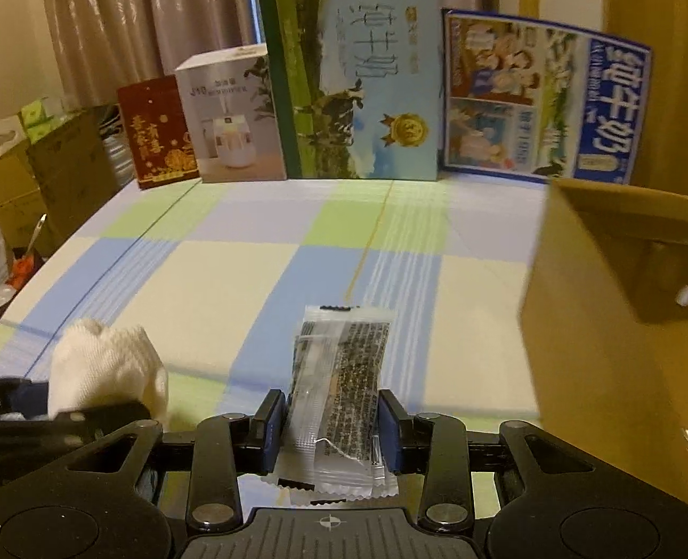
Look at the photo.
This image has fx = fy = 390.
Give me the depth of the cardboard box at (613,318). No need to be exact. About 14 centimetres.
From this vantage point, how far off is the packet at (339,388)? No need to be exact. About 14 centimetres.
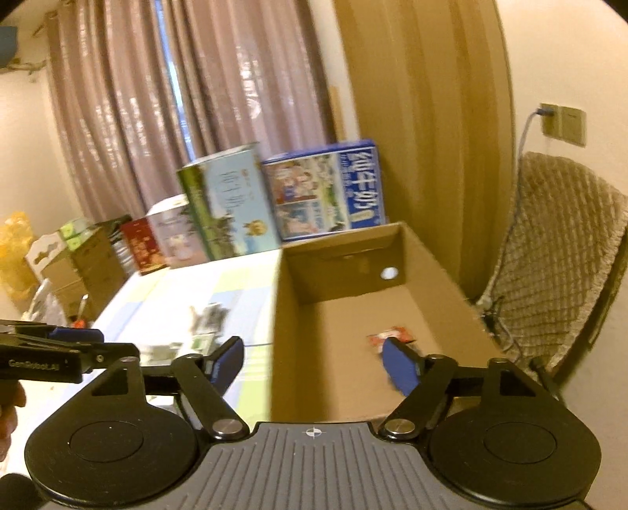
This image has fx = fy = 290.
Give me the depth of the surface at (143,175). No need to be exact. About 152 centimetres.
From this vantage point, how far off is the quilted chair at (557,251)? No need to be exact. About 53 centimetres.
